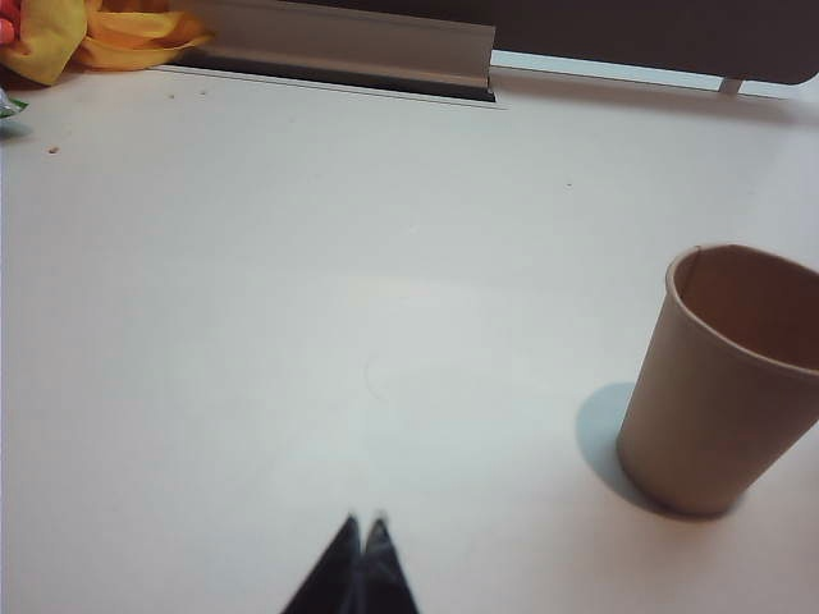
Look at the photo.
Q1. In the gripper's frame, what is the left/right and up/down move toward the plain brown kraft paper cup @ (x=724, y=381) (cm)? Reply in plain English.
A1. In gripper coordinates, pointing the fingers straight at the plain brown kraft paper cup @ (x=724, y=381) calls for a shift of 10.9 cm to the right and 3.5 cm down.

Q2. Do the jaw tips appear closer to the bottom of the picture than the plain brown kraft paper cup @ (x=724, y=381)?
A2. Yes.

